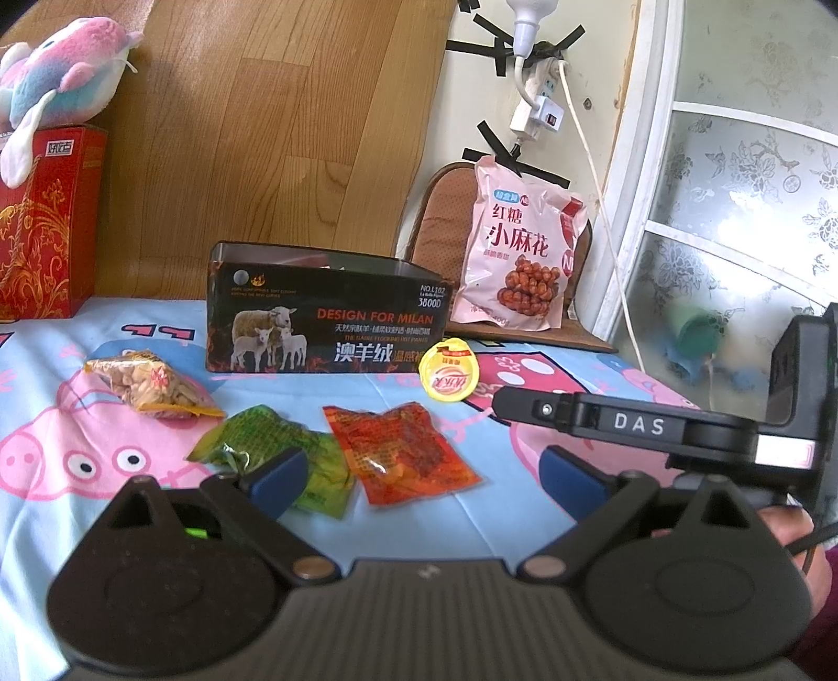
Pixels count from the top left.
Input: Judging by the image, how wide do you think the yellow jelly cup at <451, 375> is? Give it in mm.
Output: 47 millimeters
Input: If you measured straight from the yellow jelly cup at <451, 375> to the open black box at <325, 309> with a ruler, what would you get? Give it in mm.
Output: 108 millimeters
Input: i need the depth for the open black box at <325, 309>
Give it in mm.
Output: 279 millimeters
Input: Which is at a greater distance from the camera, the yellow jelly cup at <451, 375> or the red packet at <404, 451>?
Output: the yellow jelly cup
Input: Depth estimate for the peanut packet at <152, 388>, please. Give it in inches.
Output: 6.9 inches
